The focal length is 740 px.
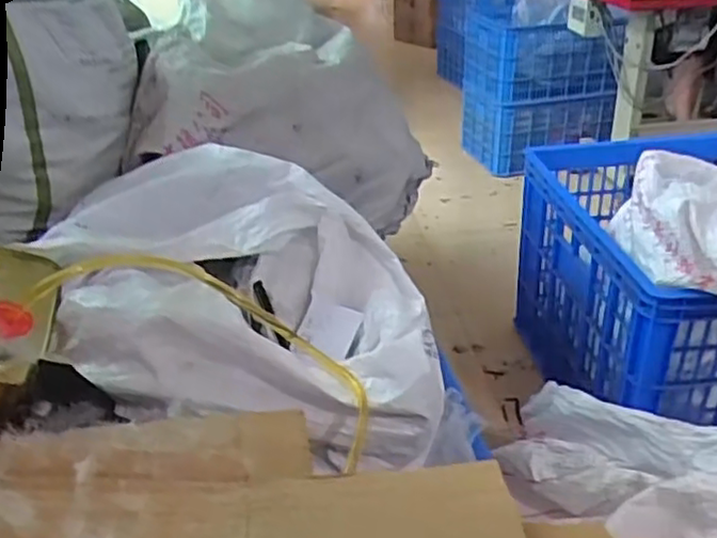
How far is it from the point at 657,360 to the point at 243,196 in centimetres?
80.8

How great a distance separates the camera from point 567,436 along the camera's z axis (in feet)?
4.17

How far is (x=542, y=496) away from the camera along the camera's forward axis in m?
1.24

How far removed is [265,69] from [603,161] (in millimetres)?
1043

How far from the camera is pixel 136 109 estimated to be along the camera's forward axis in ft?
3.78

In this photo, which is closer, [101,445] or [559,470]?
[101,445]

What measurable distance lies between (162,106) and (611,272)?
83.4 centimetres

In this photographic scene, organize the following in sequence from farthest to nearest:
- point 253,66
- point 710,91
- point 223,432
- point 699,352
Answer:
point 710,91, point 699,352, point 253,66, point 223,432

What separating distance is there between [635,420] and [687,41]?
1537 millimetres

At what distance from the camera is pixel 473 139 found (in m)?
2.89

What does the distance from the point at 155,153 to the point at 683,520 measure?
3.154ft

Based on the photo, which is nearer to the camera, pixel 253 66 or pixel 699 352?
pixel 253 66

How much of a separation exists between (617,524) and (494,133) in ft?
6.07

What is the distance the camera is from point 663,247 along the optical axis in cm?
124.4

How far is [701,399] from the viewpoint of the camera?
1.36 metres

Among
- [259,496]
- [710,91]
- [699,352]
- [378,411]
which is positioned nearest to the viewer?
[259,496]

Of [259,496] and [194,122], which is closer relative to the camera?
[259,496]

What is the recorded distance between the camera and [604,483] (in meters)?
1.19

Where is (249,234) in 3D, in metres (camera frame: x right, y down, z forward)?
(-0.126, -0.040, 0.855)

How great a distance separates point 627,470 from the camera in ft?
3.86

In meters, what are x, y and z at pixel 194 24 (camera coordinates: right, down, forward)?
(-0.278, -0.416, 1.259)

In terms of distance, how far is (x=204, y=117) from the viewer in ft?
3.62

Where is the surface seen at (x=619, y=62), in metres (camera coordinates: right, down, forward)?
(0.831, -0.658, 2.362)
